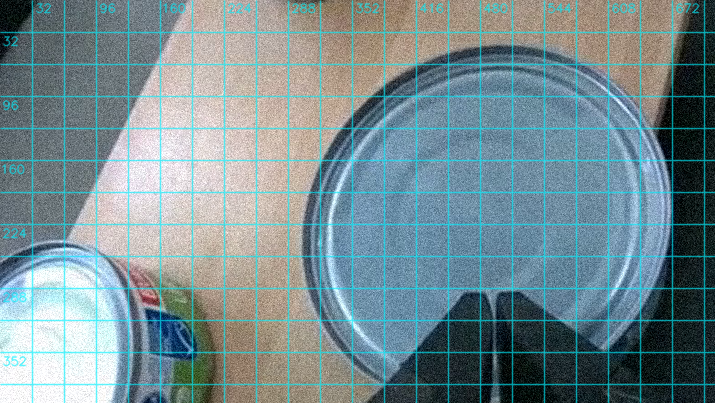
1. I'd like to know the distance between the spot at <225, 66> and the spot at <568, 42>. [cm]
13.0cm.
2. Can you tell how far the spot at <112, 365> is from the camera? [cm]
16.2cm.
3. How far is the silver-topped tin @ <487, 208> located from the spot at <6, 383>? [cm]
14.2cm.
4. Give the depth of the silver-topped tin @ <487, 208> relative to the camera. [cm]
13.3cm.
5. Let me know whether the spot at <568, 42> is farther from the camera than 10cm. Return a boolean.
True
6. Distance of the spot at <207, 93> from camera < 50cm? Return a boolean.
True
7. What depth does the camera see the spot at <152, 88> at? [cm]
25.0cm.
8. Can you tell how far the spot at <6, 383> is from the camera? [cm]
17.5cm.
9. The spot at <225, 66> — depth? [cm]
23.5cm.
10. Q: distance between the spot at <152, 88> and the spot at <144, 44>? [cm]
180.9cm.
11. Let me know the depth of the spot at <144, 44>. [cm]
191.5cm.
